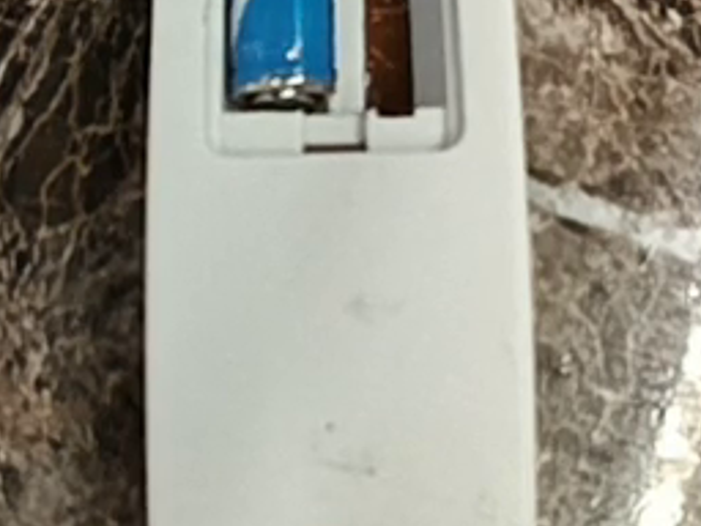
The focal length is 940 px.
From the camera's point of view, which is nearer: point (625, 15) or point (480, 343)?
Point (480, 343).
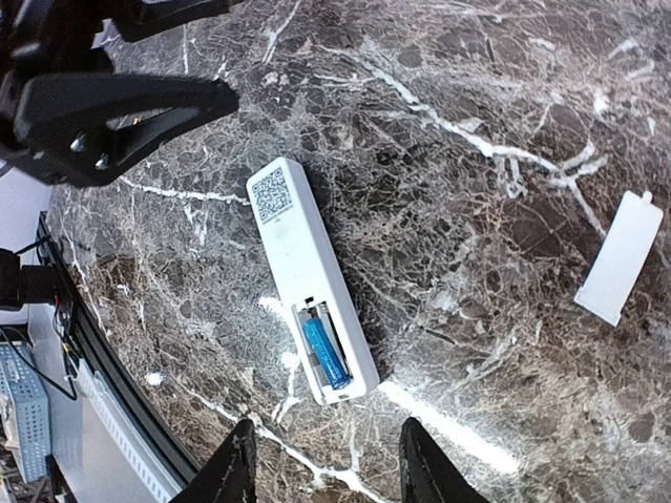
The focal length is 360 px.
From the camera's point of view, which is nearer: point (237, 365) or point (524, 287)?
Point (524, 287).
